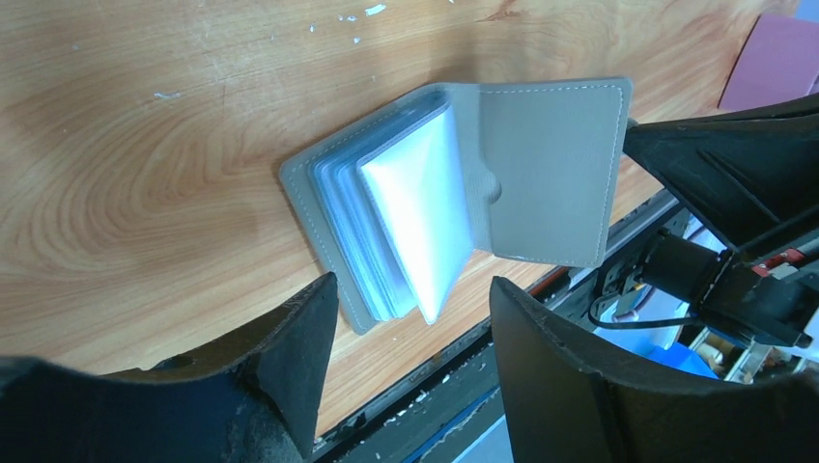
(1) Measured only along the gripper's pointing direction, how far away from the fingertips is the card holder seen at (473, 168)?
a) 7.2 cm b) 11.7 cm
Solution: a) 7.2 cm
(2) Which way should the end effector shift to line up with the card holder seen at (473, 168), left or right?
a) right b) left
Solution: a) right
